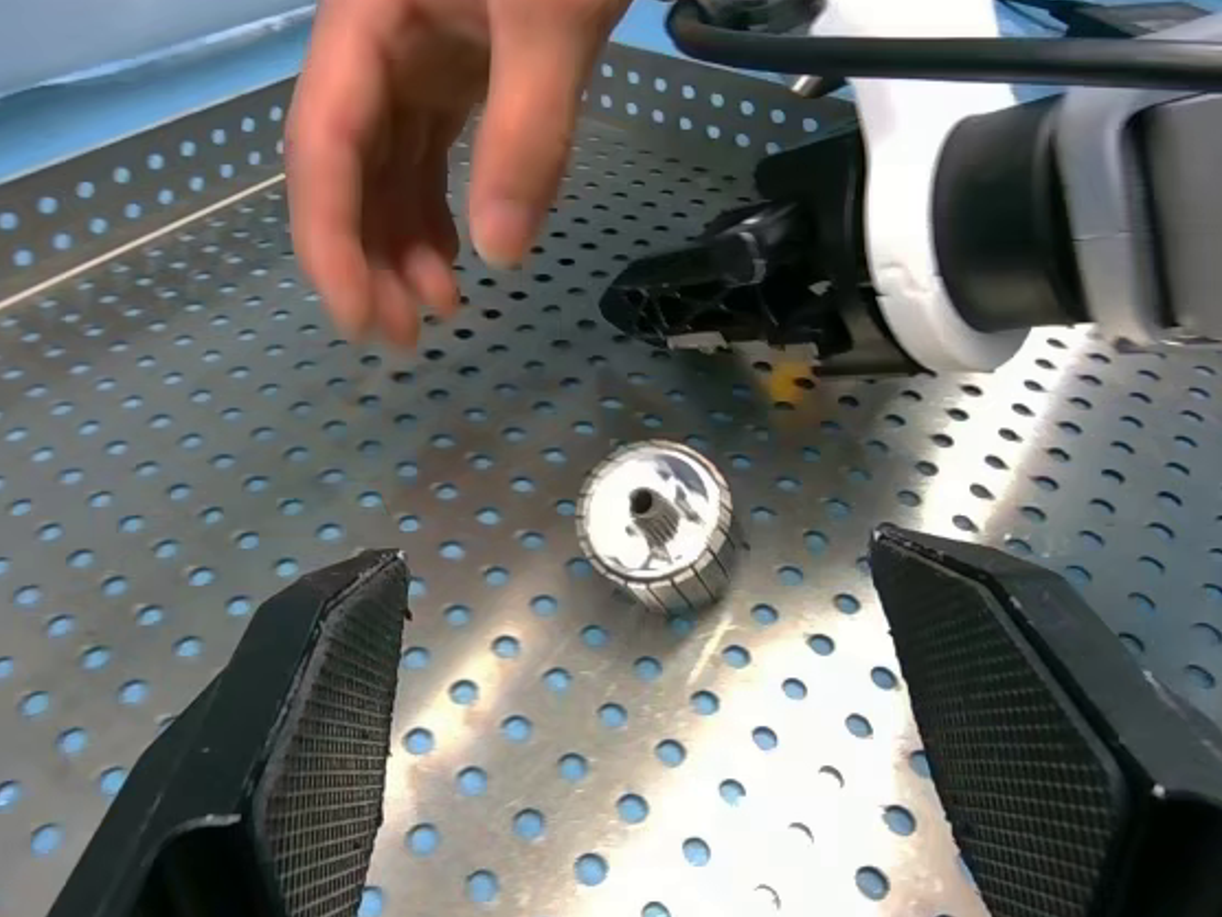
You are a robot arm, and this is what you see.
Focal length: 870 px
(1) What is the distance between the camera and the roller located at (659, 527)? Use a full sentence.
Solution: The roller located at (659, 527) lies at roughly 8.5 in from the camera.
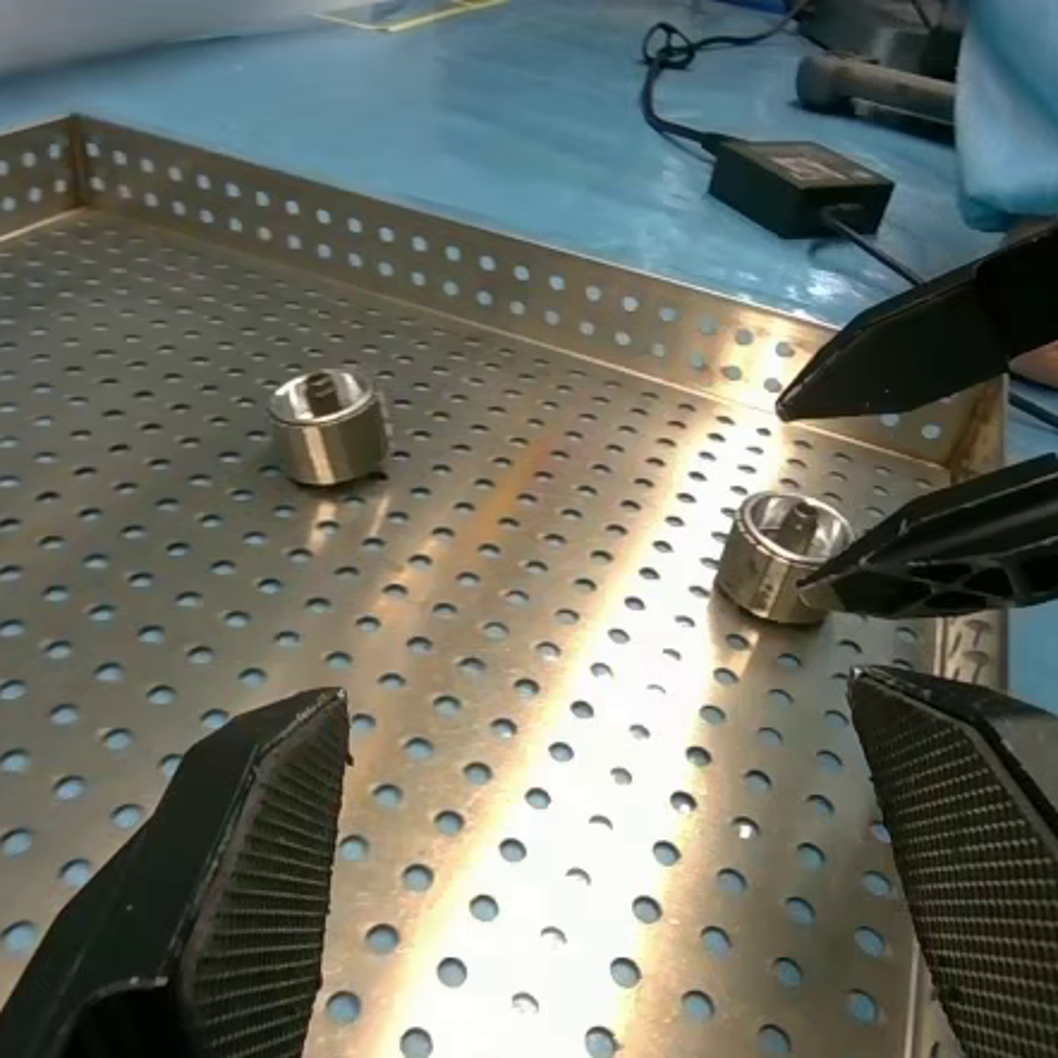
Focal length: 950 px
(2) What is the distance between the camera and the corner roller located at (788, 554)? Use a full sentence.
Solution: The corner roller located at (788, 554) lies at roughly 9.7 in from the camera.
